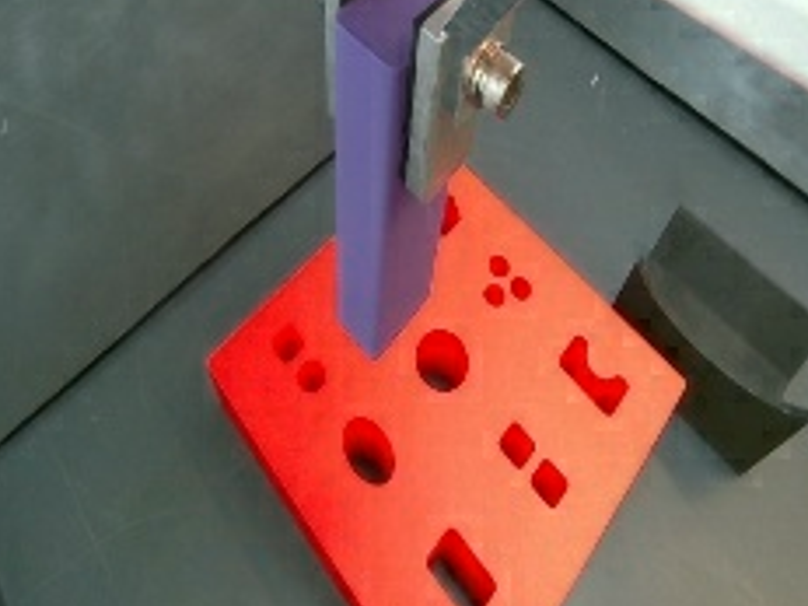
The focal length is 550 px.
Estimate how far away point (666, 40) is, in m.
0.556
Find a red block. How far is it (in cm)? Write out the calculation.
Pixel: (456, 485)
Edge pixels: (323, 557), (590, 289)
Apparent size = √((590 - 323)² + (557 - 289)²) = 378 px
True size ≈ 23.0 cm
Depth = focal length · true size / apparent size = 550 · 23.0 / 378 = 33.5 cm
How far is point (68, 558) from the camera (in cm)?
35.5
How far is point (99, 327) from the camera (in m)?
0.408
